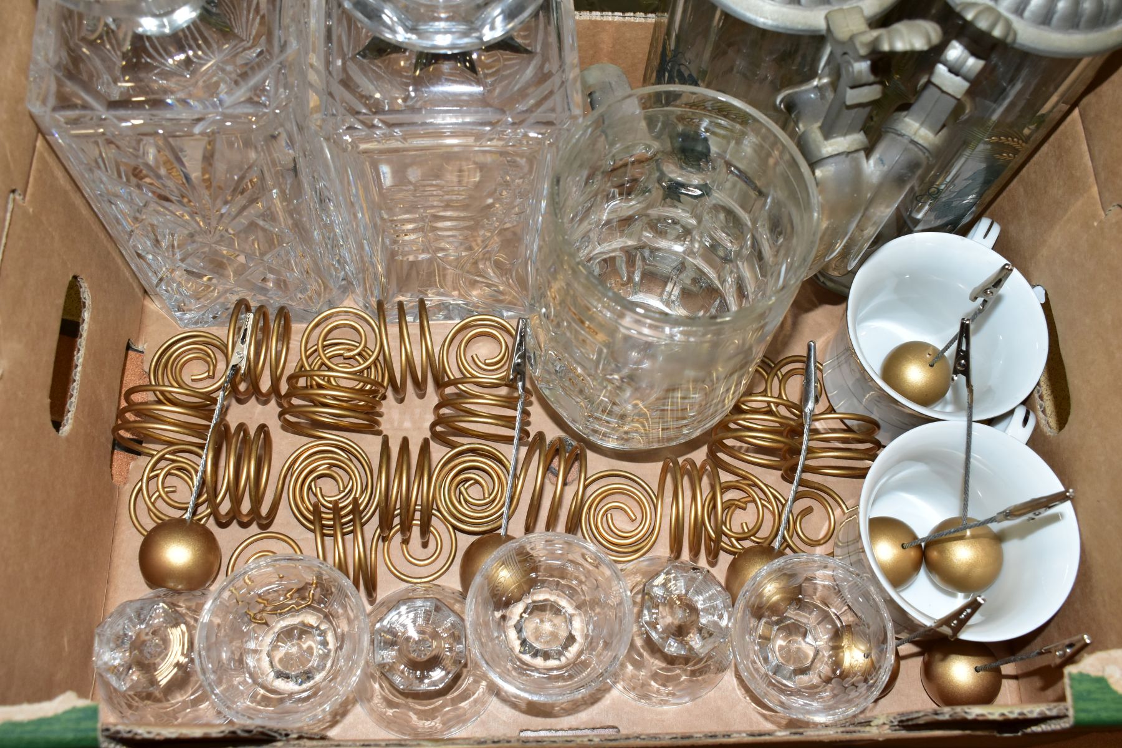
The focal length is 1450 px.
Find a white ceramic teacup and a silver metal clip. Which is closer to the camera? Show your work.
White ceramic teacup: pixel (937, 498), depth ≈ 59.8 cm
Silver metal clip: pixel (1050, 649), depth ≈ 53.6 cm
Compare the depths: 53.6 < 59.8
Closer: silver metal clip
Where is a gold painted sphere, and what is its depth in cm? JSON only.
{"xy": [179, 555], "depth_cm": 54.0}
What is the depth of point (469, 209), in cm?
55.8
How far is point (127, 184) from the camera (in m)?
0.533
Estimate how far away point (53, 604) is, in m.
0.527
